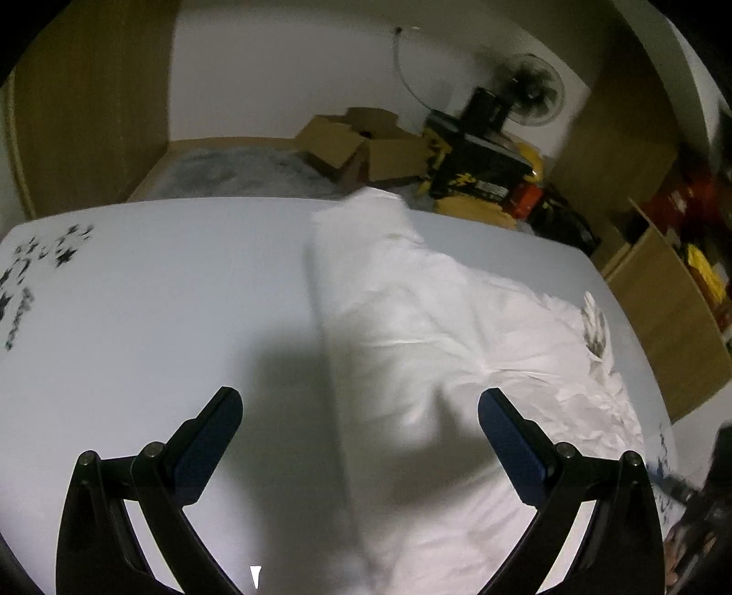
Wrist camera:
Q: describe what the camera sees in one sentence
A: A gripper is over a pale table with a crumpled white cloth item on it, with a fan, a cardboard box and other clutter in the background.
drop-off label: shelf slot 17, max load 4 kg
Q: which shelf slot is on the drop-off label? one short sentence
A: The label says shelf slot 17.
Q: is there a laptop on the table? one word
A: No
Q: How far does the camera sit from the pale table located at (160, 298), in cm?
A: 22.4
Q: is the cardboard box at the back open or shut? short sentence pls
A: The cardboard box is open, with its flaps up.
